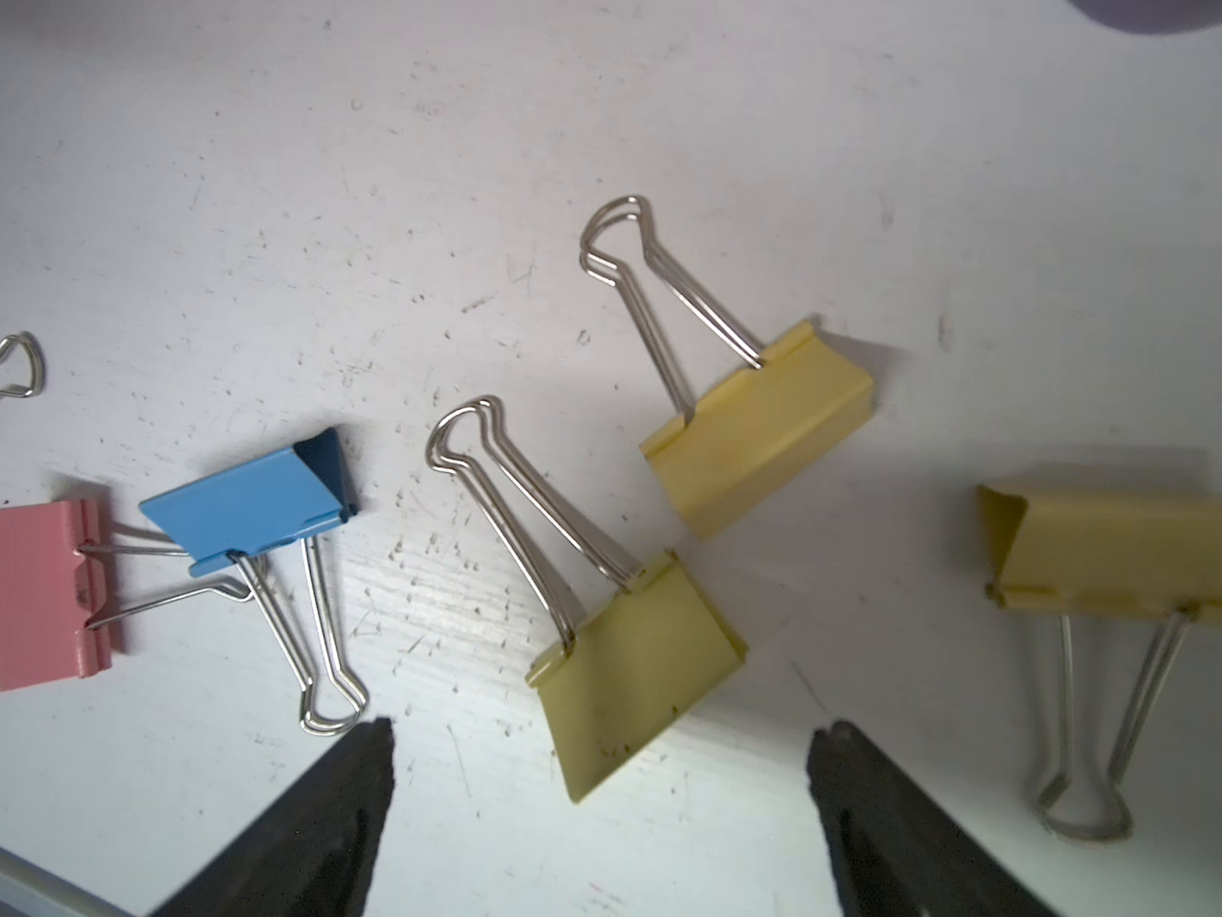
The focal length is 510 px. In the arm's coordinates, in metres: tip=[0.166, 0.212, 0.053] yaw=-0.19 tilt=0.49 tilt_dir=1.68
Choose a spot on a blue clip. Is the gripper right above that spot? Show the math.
Blue clip: pixel (277, 498)
Going straight down, the gripper lands at: (620, 673)
Offset right in the picture: about -0.095 m
Offset up in the picture: about 0.038 m
Picture right, in the arm's axes = (cos(yaw), sin(yaw)) = (cos(-0.19), sin(-0.19)) = (0.982, -0.189)
Picture up, in the arm's axes = (-sin(yaw), cos(yaw)) = (0.189, 0.982)
Move = offset right * picture right + offset up * picture up = -0.095 * (0.982, -0.189) + 0.038 * (0.189, 0.982) = (-0.086, 0.055) m
Goal = tip + move = (0.166, 0.212) + (-0.086, 0.055) = (0.080, 0.267) m
Length of the move = sqrt((-0.086)^2 + 0.055^2) = 0.102 m
Lined up (within 0.02 m)? 0.102 >= 0.02, so no
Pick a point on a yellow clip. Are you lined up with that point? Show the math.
Yellow clip: pixel (745, 437)
Going straight down, the gripper lands at: (620, 673)
Offset right in the picture: about 0.030 m
Offset up in the picture: about 0.055 m
Picture right, in the arm's axes = (cos(yaw), sin(yaw)) = (cos(-0.19), sin(-0.19)) = (0.982, -0.189)
Picture up, in the arm's axes = (-sin(yaw), cos(yaw)) = (0.189, 0.982)
Move = offset right * picture right + offset up * picture up = 0.030 * (0.982, -0.189) + 0.055 * (0.189, 0.982) = (0.040, 0.048) m
Goal = tip + move = (0.166, 0.212) + (0.040, 0.048) = (0.206, 0.260) m
Length of the move = sqrt(0.040^2 + 0.048^2) = 0.062 m
Lined up (within 0.02 m)? 0.062 >= 0.02, so no
